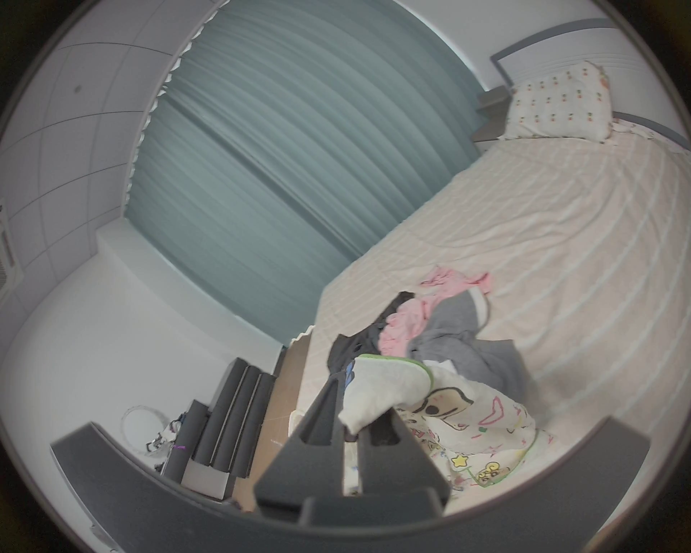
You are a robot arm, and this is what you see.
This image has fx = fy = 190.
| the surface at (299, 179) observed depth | 1.27 m |
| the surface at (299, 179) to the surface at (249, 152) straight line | 0.47 m |
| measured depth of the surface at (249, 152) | 1.16 m |
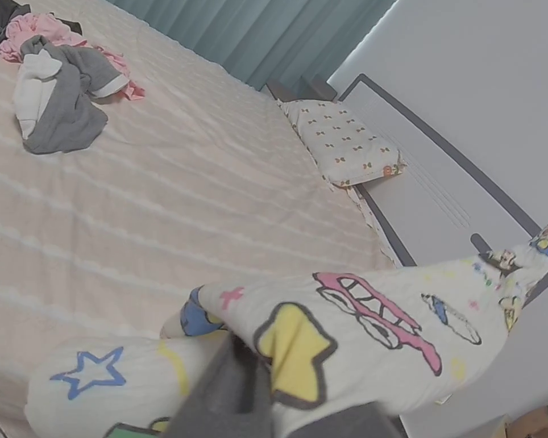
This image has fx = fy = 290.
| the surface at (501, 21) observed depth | 0.94 m |
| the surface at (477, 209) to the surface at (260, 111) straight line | 0.98 m |
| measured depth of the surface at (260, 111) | 1.26 m |
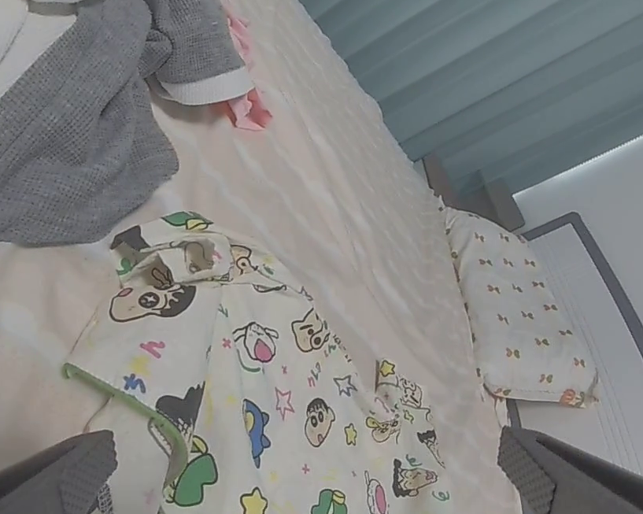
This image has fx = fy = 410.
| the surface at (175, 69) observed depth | 0.30 m |
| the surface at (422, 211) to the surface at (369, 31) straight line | 0.70 m |
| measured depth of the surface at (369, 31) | 1.30 m |
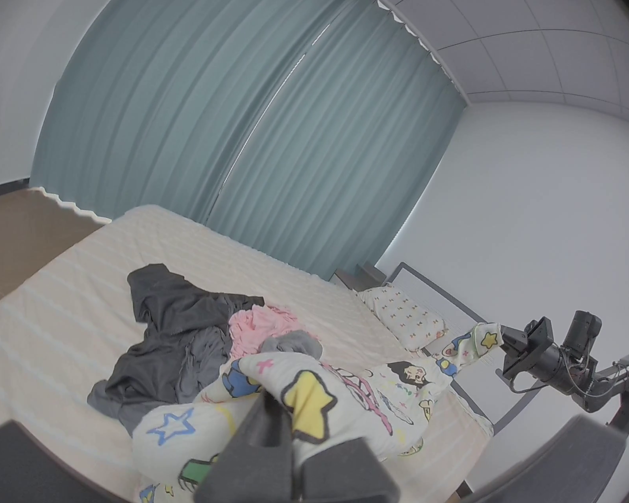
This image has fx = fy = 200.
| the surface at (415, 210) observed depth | 1.98 m |
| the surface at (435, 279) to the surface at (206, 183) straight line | 1.88 m |
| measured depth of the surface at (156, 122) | 1.00 m |
